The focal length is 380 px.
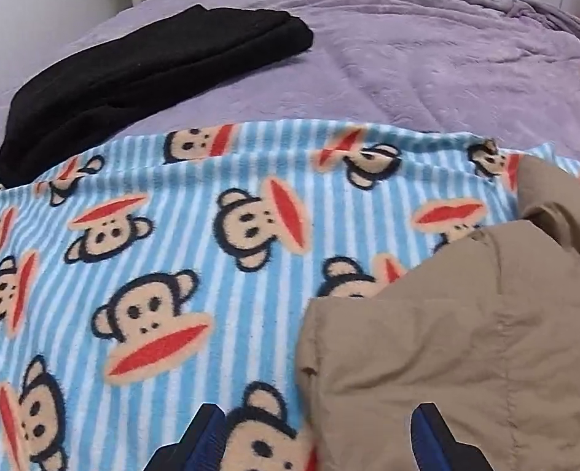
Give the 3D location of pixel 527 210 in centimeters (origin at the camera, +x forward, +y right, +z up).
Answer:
(24.4, 17.5, 2.6)

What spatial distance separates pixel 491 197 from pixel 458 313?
0.545ft

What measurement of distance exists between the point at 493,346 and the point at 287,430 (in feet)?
0.373

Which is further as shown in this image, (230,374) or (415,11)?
(415,11)

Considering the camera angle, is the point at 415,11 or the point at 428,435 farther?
the point at 415,11

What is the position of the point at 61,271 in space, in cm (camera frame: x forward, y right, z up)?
(25.4, -17.6, -1.9)

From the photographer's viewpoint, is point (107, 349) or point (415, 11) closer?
point (107, 349)

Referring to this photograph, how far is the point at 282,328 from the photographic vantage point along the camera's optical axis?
0.220m

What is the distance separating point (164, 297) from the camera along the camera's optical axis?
23.3 centimetres

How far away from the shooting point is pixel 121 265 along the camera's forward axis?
0.255 meters

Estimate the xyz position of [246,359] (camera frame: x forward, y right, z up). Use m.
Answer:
(0.203, -0.025, -0.069)

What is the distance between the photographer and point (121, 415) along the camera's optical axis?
0.178 m

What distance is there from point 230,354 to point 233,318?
24 millimetres

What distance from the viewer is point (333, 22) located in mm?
651

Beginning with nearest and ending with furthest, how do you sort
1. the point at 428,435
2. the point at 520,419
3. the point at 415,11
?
the point at 428,435 < the point at 520,419 < the point at 415,11

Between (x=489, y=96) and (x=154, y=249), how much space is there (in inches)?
18.80

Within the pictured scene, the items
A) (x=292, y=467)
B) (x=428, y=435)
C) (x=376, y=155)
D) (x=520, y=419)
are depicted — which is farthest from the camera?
(x=376, y=155)

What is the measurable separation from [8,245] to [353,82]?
16.76 inches

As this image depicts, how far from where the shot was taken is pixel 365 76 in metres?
0.458

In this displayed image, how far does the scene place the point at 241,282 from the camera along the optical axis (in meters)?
0.243

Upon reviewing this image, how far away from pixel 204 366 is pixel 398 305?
0.111 meters

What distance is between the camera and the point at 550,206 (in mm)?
226

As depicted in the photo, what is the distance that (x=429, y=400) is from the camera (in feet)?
0.491
